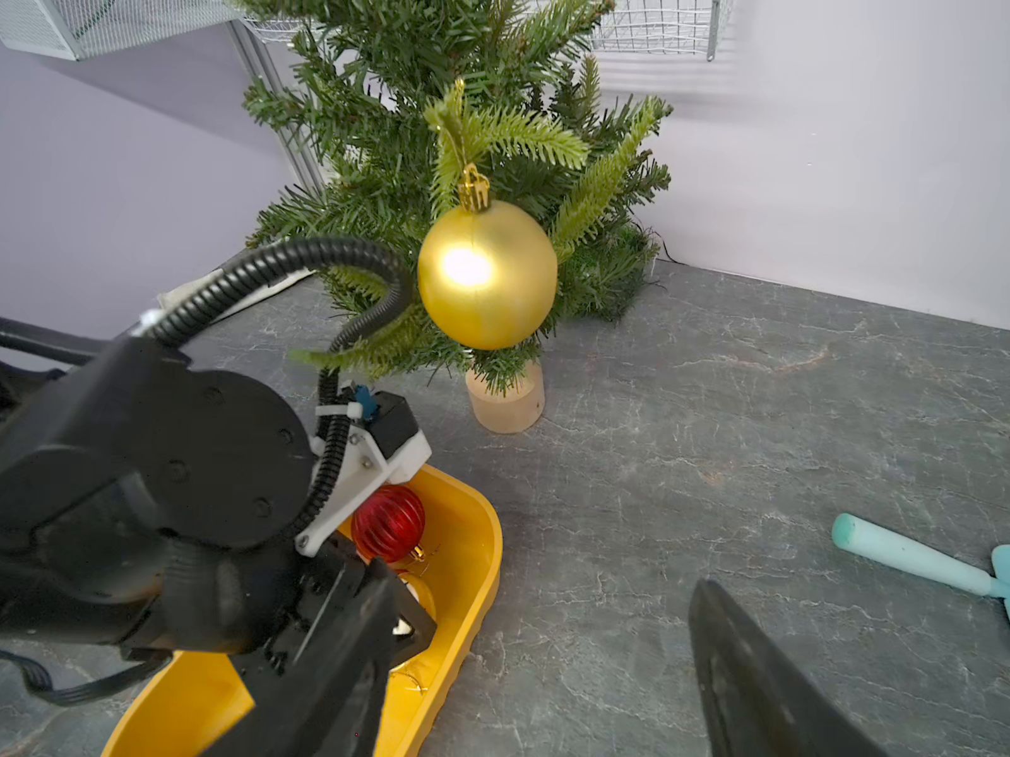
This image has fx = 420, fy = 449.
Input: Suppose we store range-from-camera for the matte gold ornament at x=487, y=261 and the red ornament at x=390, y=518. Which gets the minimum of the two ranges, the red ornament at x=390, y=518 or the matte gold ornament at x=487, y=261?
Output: the matte gold ornament
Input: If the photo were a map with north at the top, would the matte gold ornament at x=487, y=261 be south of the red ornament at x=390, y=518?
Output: no
